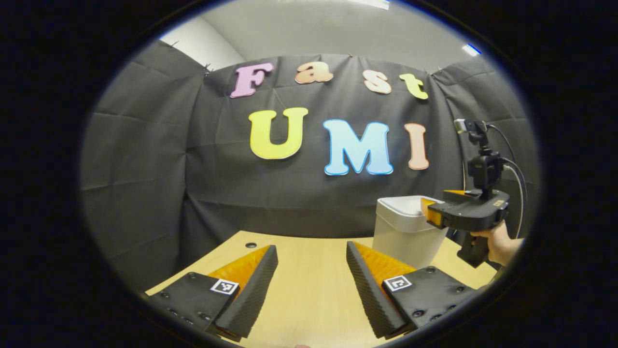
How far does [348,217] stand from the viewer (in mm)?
772

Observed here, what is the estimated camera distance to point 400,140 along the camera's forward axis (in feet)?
2.330

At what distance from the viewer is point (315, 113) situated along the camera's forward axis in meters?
0.746

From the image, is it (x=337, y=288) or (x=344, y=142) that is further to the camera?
(x=344, y=142)

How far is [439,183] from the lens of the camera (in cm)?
69.7

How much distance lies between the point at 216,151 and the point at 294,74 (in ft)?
2.362

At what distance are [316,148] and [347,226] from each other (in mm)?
497

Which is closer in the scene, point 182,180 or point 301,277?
point 301,277

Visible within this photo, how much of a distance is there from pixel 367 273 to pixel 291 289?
470 mm

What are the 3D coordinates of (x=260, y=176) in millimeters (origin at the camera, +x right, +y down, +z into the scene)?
(-258, -18, 801)

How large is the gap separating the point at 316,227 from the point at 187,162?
101.4cm

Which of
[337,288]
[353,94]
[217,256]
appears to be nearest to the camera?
[337,288]

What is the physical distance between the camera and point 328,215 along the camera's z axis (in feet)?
2.565

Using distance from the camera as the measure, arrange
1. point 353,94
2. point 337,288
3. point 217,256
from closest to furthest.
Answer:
point 337,288, point 217,256, point 353,94

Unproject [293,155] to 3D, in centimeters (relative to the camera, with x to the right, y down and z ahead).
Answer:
(-7.8, -13.9, 77.4)

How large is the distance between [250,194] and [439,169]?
1.134 m

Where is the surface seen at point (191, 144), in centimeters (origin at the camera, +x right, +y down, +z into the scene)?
(-83.1, -28.0, 84.0)

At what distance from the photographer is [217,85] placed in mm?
789

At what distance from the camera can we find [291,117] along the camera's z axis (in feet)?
2.490

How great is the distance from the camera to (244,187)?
0.818 meters

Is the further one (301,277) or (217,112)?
(217,112)

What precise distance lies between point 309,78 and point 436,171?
3.217 ft

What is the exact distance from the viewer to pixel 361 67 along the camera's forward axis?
0.687m
